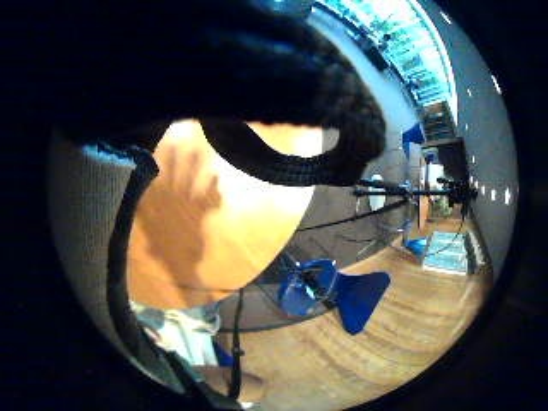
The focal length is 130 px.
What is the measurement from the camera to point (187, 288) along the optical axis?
0.650ft
